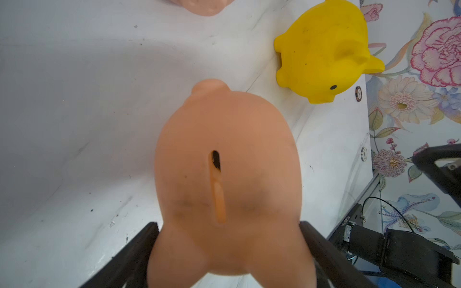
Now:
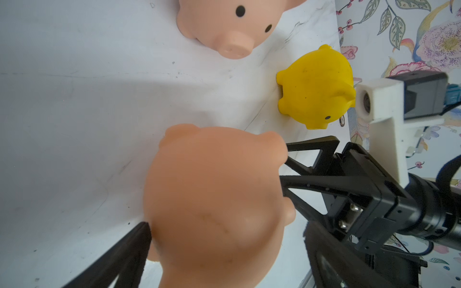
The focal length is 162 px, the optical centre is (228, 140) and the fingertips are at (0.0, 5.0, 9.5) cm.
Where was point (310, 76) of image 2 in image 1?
[312, 36]
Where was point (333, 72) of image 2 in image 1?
[340, 28]
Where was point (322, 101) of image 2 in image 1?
[326, 67]
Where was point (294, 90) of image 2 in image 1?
[293, 56]
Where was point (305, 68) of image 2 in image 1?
[305, 26]
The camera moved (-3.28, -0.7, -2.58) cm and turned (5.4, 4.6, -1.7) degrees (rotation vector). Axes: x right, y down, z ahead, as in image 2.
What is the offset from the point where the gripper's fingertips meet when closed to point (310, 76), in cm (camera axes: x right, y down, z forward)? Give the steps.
Same point in image 1: (312, 36)
Lens distortion: small
Corrected for the turn = (312, 36) rotated by (-5.4, -4.6, 1.7) degrees = (295, 62)
Disparity in x = 295 - 310 = -15 px
Pixels from centre = 295 - 228 = 67 px
Depth = (focal length · move right - pixels from centre · move ahead) / disparity = (162 · (-3.28) - 67 · (-2.58)) / (-15) = (-531.36 - (-172.86)) / (-15) = -358.5 / (-15) = 23.9 cm
Right of the camera ≈ 12.2 cm
Down from the camera ≈ -8.9 cm
From the fingertips = (right, down, depth) - fingertips = (12.2, -8.9, 23.9) - (0.0, 5.0, 9.5) = (12.2, -13.9, 14.4) cm
Between the fingers? no
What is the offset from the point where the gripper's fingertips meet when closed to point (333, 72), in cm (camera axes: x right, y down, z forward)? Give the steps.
Same point in image 1: (340, 28)
Lens distortion: small
Corrected for the turn = (340, 28) rotated by (-5.4, -4.6, 1.7) degrees = (319, 57)
Disparity in y = 57 - 72 = -15 px
Pixels from centre = 57 - 140 = -83 px
Depth = (focal length · move down - pixels from centre · move ahead) / disparity = (162 · (-0.7) - (-83) · (-2.58)) / (-15) = (-113.4 - 214.14) / (-15) = -327.54 / (-15) = 21.8 cm
Right of the camera ≈ 14.2 cm
Down from the camera ≈ -8.6 cm
From the fingertips = (right, down, depth) - fingertips = (14.2, -8.6, 21.8) - (0.0, 5.0, 9.5) = (14.2, -13.6, 12.3) cm
Between the fingers? no
